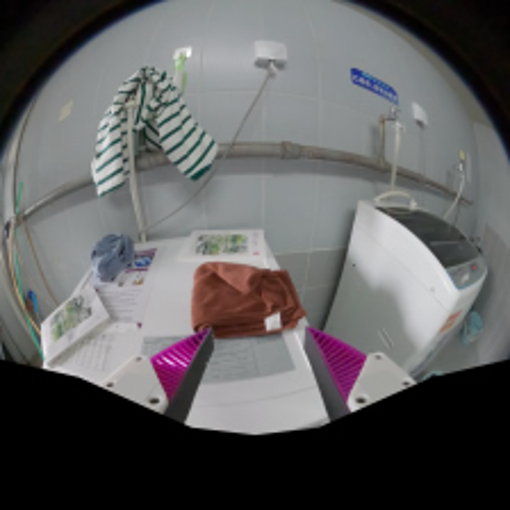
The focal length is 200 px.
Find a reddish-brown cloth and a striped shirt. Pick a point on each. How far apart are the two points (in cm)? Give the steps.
Reddish-brown cloth: at (233, 299), depth ≈ 34.2 cm
Striped shirt: at (162, 119), depth ≈ 32.7 cm
Difference across the image ≈ 41.2 cm
Depth difference = 34.2 - 32.7 = 1.5 cm
Distance = √(difference across the image² + depth difference²) = √(41.2² + 1.5²) = 41.2 cm
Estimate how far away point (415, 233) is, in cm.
40.0
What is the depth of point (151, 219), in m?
0.612
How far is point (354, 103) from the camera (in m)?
0.513
